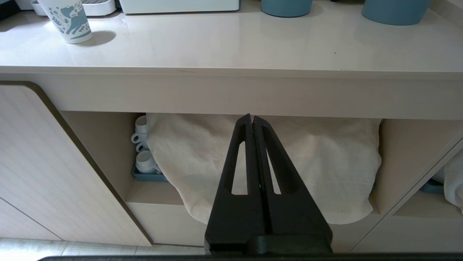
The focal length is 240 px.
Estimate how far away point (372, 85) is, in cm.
38.6
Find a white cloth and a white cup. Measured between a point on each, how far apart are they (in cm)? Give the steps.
White cloth: at (330, 144), depth ≈ 65.4 cm
White cup: at (147, 166), depth ≈ 77.5 cm
Offset in the image plane ≈ 55.8 cm
Depth offset = 77.5 - 65.4 = 12.1 cm
Straight-line distance = sqrt(offset in the image plane^2 + depth offset^2) = sqrt(55.8^2 + 12.1^2) = 57.1 cm
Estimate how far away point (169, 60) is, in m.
0.40
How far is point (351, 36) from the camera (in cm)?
45.4
